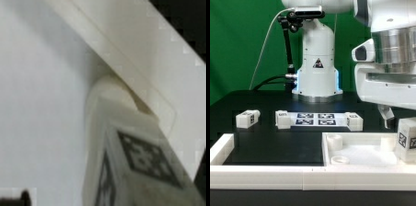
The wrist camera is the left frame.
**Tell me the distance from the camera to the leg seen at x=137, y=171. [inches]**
It's roughly 3.0 inches from the lens.

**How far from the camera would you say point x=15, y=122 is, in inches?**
6.0 inches, roughly.

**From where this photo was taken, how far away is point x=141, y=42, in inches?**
It's 4.8 inches away.

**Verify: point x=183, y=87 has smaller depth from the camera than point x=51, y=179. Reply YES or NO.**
YES.

